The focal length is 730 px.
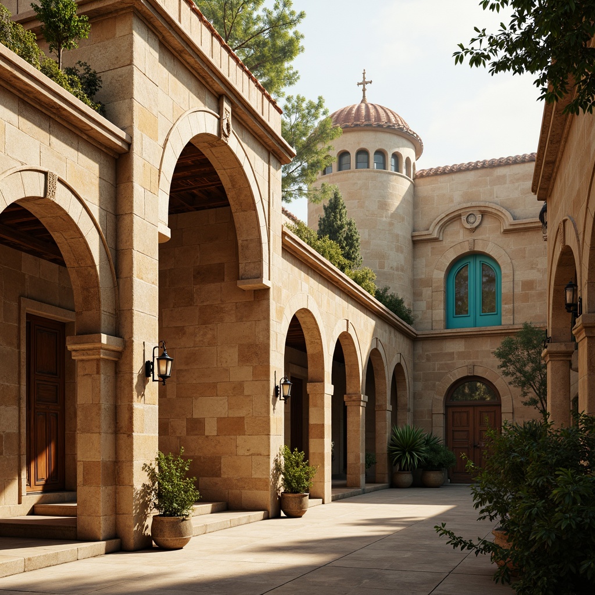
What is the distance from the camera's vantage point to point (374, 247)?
977 inches

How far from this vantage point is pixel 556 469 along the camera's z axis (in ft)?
19.4

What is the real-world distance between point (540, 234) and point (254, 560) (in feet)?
61.0

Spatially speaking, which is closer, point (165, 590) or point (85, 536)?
point (165, 590)

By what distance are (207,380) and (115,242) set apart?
439 centimetres

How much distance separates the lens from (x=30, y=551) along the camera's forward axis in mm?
7629

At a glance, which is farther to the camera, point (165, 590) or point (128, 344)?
point (128, 344)

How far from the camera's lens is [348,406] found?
700 inches

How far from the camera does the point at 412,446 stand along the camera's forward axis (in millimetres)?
19953

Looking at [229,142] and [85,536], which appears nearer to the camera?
[85,536]

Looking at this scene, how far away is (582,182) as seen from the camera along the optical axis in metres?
9.23

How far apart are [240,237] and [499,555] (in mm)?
7390

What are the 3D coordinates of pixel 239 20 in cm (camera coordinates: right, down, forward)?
(-161, -771, 2020)

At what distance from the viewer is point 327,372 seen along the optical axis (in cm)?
1515

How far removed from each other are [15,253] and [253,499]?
540 cm

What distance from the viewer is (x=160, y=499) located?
859 cm

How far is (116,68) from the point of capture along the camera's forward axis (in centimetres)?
893

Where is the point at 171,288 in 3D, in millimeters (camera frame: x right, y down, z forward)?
(-2262, -162, 13070)

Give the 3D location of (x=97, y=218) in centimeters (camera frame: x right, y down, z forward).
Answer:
(-230, -91, 838)

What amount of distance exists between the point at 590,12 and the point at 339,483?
15700 millimetres

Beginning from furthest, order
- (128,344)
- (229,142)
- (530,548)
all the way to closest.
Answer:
1. (229,142)
2. (128,344)
3. (530,548)

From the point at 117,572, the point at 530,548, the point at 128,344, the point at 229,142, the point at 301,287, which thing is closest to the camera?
the point at 530,548

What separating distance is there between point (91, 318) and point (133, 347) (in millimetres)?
587
